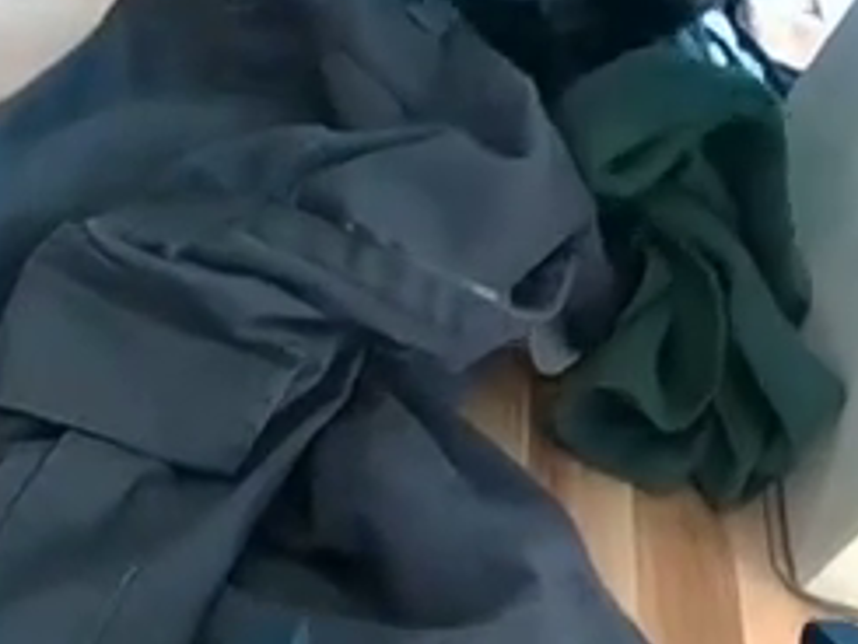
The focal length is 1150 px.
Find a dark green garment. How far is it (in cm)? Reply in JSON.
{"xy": [698, 404], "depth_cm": 44.3}
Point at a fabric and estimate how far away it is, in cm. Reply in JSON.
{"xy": [145, 453], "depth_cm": 33.4}
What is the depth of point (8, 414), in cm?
33.5
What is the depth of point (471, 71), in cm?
39.7
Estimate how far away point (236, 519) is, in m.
0.318
